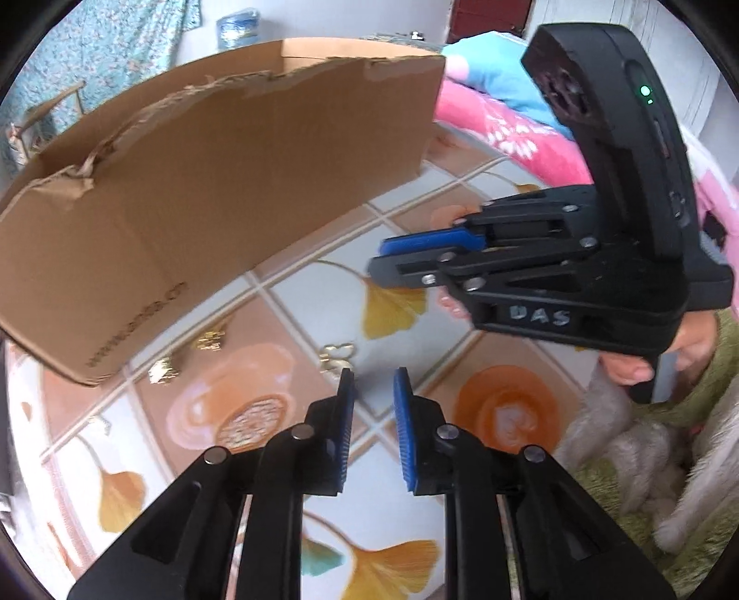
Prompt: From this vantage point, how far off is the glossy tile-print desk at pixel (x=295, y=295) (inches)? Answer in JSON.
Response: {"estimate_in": 6.3}

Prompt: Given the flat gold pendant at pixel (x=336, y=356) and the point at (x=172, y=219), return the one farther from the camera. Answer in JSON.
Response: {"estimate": "flat gold pendant at pixel (x=336, y=356)"}

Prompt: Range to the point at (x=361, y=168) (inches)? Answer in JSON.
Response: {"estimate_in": 6.9}

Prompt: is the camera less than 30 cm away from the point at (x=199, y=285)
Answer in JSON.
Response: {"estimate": true}

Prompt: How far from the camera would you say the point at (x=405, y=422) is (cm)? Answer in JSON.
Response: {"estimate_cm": 8.8}

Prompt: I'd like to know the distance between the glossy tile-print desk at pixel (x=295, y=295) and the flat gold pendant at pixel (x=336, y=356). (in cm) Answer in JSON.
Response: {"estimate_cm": 4.4}

